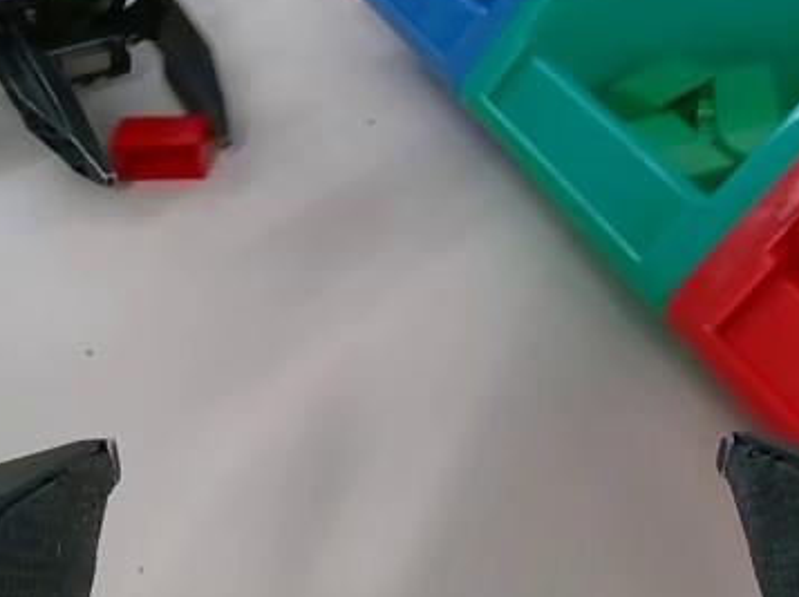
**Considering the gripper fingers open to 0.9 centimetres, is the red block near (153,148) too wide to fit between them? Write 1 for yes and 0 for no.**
1

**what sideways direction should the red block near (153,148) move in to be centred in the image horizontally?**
right

